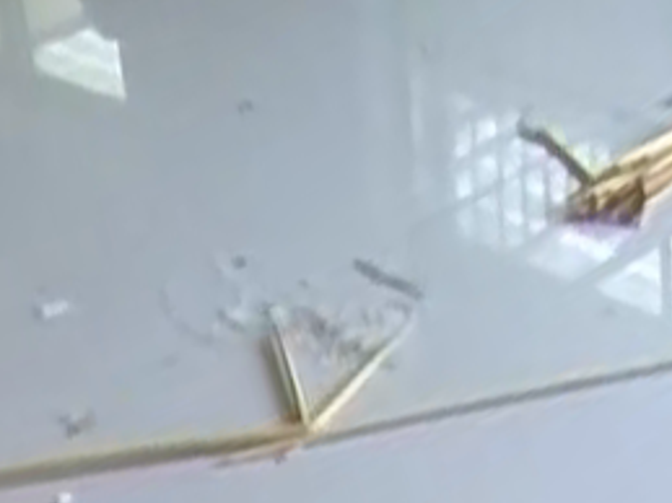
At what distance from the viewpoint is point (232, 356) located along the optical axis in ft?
4.341

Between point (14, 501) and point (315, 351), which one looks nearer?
point (14, 501)

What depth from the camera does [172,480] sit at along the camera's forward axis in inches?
47.20

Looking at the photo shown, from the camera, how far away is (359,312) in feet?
4.395

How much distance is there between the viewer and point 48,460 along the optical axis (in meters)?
1.231

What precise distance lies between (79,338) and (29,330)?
1.56 inches

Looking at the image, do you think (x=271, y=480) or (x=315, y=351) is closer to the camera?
(x=271, y=480)

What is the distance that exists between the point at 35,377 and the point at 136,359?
2.93 inches

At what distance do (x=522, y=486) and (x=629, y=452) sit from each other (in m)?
0.076

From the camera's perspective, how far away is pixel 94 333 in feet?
4.340

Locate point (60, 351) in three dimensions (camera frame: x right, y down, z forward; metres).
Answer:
(-0.201, 0.073, 1.320)

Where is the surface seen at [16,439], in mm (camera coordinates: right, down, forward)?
(-228, 135, 1293)

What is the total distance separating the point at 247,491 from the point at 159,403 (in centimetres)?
15.7

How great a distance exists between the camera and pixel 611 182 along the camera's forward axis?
4.832 feet

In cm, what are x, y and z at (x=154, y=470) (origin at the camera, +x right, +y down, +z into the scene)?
(-12.1, 14.6, 121.3)

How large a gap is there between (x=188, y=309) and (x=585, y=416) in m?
0.297

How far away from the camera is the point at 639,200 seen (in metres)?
1.470

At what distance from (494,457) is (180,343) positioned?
261 mm

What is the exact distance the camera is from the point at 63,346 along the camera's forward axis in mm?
1316

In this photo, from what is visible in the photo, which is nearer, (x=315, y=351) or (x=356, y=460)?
(x=356, y=460)

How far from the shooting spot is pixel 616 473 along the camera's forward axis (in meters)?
1.195
